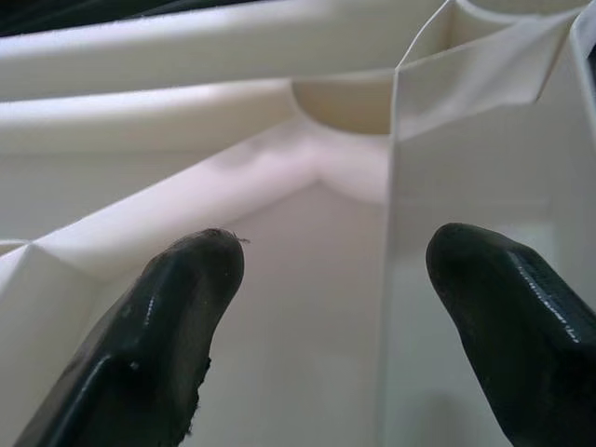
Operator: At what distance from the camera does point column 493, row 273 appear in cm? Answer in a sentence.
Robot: Relative to the camera, point column 493, row 273 sits at a depth of 7 cm.
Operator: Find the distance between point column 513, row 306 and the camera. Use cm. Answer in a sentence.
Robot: Point column 513, row 306 lies at roughly 7 cm from the camera.
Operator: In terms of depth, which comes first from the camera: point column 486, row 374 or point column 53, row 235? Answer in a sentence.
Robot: In the depth comparison of point column 486, row 374 and point column 53, row 235, the closer one is point column 486, row 374.
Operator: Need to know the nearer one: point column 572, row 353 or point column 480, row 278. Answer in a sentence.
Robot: Comparing how far point column 572, row 353 and point column 480, row 278 are from the camera, the nearer is point column 572, row 353.
